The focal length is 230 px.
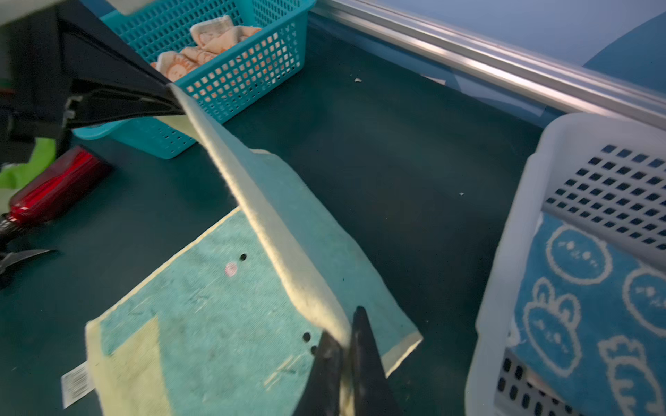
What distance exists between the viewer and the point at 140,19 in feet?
1.297

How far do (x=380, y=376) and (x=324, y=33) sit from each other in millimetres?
534

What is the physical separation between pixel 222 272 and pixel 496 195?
13.37 inches

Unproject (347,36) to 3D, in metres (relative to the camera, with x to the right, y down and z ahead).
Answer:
(0.025, -0.278, 0.446)

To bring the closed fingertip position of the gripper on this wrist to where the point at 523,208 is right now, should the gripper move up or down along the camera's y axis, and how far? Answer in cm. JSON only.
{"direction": "up", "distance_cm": 3.9}

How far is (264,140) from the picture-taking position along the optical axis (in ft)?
1.191

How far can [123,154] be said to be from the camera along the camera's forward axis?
1.262 ft

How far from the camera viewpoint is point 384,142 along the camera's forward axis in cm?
33.6

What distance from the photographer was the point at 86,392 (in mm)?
241

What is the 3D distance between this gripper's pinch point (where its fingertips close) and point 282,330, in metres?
0.181

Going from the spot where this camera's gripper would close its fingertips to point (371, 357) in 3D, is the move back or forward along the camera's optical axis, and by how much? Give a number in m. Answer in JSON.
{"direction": "back", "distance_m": 0.028}

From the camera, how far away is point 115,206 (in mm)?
340

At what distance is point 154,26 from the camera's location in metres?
0.413

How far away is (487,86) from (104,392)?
56.9 cm

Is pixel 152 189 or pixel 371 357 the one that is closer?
pixel 371 357

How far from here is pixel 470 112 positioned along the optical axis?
0.341 m

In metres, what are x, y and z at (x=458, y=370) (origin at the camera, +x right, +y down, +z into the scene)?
(0.114, 0.153, 0.214)

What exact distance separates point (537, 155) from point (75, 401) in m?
0.485

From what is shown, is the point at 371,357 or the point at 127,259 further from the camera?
the point at 127,259

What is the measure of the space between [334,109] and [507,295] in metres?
0.313

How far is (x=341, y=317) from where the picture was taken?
0.081 meters

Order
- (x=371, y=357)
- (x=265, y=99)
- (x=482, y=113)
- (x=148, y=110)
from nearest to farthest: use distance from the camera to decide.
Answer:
(x=371, y=357) → (x=148, y=110) → (x=482, y=113) → (x=265, y=99)

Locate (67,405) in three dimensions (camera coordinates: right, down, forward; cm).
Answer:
(-27.1, 20.3, 23.8)

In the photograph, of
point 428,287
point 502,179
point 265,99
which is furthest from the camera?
point 265,99

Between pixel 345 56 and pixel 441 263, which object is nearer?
pixel 441 263

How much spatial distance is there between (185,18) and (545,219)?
24.20 inches

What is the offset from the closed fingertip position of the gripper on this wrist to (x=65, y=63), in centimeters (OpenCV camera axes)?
(-11.8, -10.4, 0.9)
